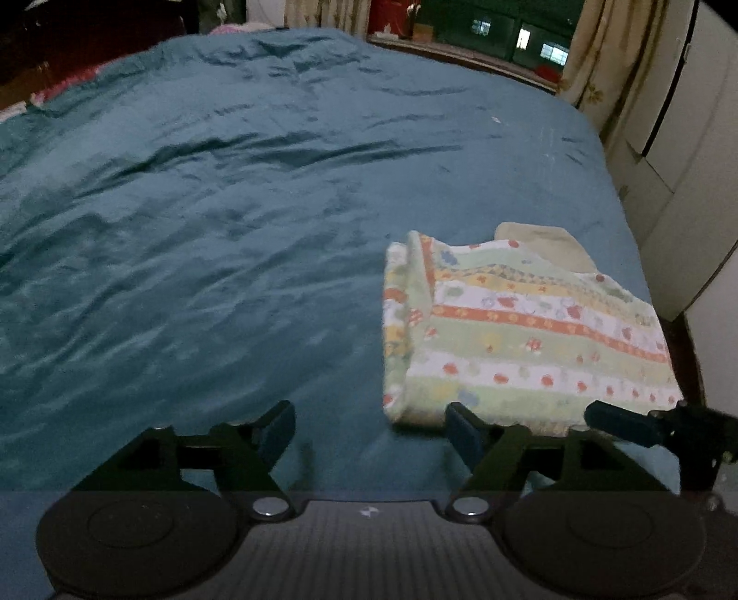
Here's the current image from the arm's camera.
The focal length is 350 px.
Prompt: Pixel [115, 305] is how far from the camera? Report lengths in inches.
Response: 9.5 inches

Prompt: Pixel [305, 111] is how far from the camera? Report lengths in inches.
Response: 21.0 inches

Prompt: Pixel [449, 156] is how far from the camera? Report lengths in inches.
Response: 17.3 inches

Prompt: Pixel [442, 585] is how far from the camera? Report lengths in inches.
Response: 1.6 inches

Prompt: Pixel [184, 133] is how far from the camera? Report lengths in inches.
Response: 17.6 inches

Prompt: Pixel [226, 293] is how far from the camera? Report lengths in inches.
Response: 10.1 inches

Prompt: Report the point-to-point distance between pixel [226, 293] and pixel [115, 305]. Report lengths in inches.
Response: 4.4 inches

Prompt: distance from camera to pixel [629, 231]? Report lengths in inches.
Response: 18.6 inches

